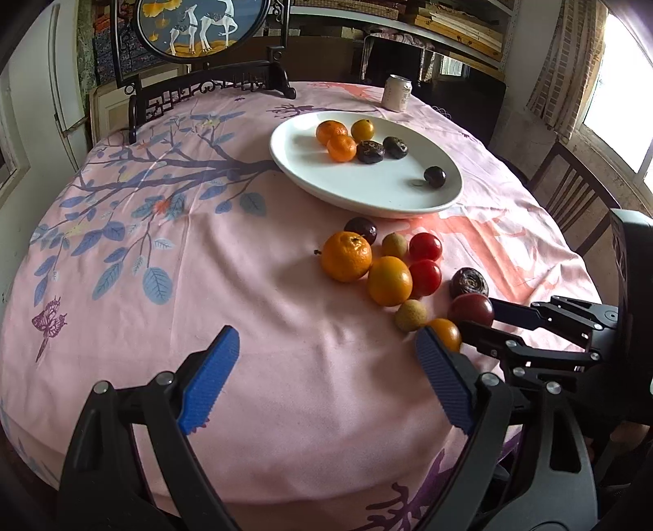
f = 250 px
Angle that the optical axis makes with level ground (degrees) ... 53°
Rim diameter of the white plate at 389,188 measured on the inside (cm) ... 24.6 cm
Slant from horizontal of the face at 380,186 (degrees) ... 0°
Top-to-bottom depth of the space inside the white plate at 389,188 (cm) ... 2.9 cm
